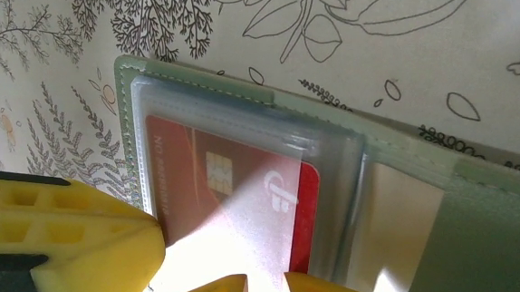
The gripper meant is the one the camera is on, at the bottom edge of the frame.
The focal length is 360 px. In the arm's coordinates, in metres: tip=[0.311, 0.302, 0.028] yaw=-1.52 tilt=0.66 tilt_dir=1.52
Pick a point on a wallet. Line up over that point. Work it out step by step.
Wallet: at (441, 236)
Going straight down, the gripper lands at: (278, 277)
Error right in the picture ~ 0.037 m
Error up in the picture ~ 0.026 m
Picture right, in the arm's axes = (cos(yaw), sin(yaw)) = (cos(-1.52), sin(-1.52)) = (0.051, -0.999)
Picture up, in the arm's axes = (-sin(yaw), cos(yaw)) = (0.999, 0.051)
Move = error right * picture right + error up * picture up = 0.037 * (0.051, -0.999) + 0.026 * (0.999, 0.051) = (0.028, -0.036) m
Target = tip + move = (0.311, 0.302) + (0.028, -0.036) = (0.339, 0.266) m
Distance to move = sqrt(0.028**2 + (-0.036)**2) = 0.046 m
Lined up already (within 0.02 m)? 0.046 >= 0.02, so no
